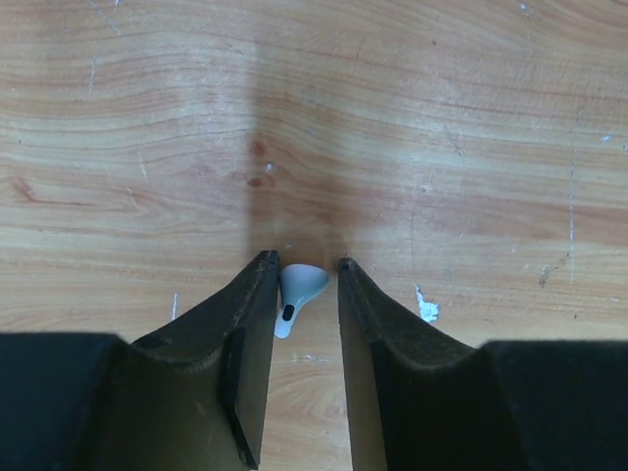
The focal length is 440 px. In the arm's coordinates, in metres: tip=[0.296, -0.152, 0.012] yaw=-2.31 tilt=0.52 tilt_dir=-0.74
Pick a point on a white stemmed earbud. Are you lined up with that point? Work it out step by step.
White stemmed earbud: pixel (303, 283)
Going straight down, the gripper lands at: (304, 263)
Error right in the image: about 0.000 m
Error up in the image: about -0.006 m
Image right, in the arm's axes = (cos(yaw), sin(yaw)) = (cos(-2.31), sin(-2.31)) = (-0.674, -0.739)
Image up, in the arm's axes = (-sin(yaw), cos(yaw)) = (0.739, -0.674)
Move = error right * image right + error up * image up = 0.000 * (-0.674, -0.739) + (-0.006) * (0.739, -0.674) = (-0.004, 0.004) m
Target = tip + move = (0.296, -0.152) + (-0.004, 0.004) = (0.292, -0.148) m
Distance to move = sqrt((-0.004)^2 + 0.004^2) = 0.006 m
Lined up (within 0.02 m)? 0.006 < 0.02, so yes
